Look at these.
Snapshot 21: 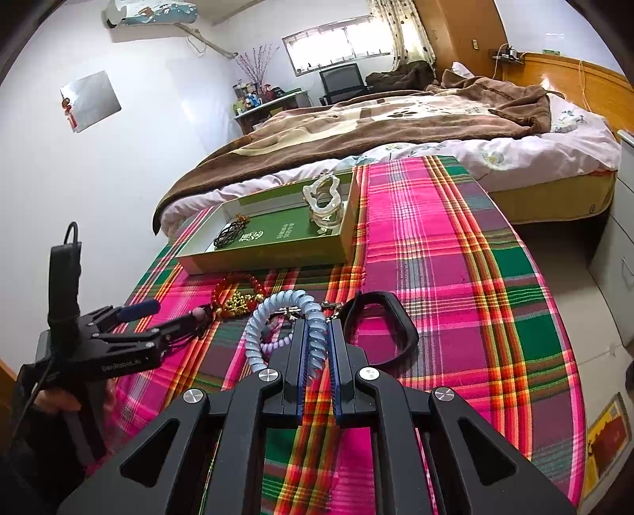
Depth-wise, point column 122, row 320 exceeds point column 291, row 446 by 7.4 cm.
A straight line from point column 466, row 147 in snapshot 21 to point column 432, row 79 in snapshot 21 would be 206.4 cm long.
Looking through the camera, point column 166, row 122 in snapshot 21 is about 137.2 cm away.
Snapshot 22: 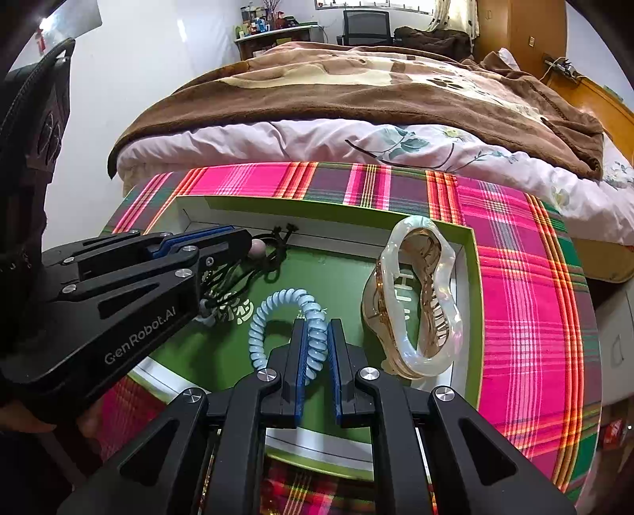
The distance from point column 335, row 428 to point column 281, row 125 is 47.4 cm.
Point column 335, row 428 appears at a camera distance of 11.1 cm.
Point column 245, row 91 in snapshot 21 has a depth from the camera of 220.1 cm.
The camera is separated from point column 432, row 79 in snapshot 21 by 164.9 cm.
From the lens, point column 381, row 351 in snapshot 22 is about 13.3 cm away.
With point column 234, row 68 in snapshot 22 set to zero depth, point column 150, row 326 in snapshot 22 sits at -57.2 cm.
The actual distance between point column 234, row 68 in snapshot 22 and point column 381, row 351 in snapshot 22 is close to 97.4 cm.
